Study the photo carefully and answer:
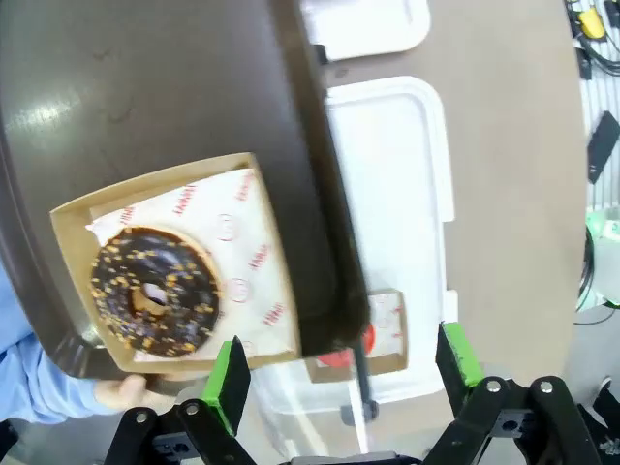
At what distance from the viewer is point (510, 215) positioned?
430 mm

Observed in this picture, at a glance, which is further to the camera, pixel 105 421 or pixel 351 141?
pixel 105 421

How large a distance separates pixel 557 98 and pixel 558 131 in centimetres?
4.7

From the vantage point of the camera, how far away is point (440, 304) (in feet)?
1.494

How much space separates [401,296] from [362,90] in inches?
10.48

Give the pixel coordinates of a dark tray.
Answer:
[146,77]

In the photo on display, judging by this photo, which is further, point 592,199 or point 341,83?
point 592,199

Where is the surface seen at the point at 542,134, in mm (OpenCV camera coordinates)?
(321, -140, 392)

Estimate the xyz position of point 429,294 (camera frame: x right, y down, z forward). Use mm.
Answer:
(167, 81, 459)

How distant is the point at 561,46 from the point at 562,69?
0.035 meters

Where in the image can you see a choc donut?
[189,290]

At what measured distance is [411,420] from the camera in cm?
54.8

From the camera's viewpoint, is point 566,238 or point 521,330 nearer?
point 566,238

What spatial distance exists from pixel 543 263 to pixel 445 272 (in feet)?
0.593

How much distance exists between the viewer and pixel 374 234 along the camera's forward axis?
0.438 metres

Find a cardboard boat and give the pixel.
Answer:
[159,175]

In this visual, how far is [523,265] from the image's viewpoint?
45.2 cm

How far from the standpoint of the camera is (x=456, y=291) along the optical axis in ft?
1.530

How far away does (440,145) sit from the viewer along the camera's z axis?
15.06 inches

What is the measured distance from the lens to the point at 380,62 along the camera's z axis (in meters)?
0.377

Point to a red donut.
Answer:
(340,356)
